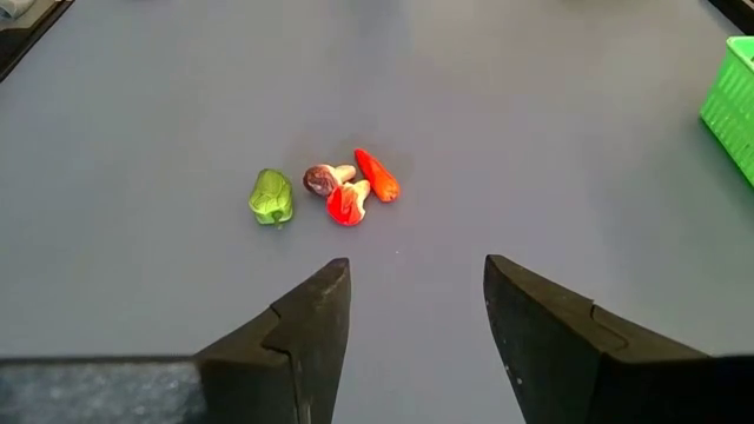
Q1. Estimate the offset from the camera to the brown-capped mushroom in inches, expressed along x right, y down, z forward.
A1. (-1.4, -0.8, 9.9)

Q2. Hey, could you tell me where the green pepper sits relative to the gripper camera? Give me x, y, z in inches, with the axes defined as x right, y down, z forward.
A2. (-2.6, -0.4, 9.5)

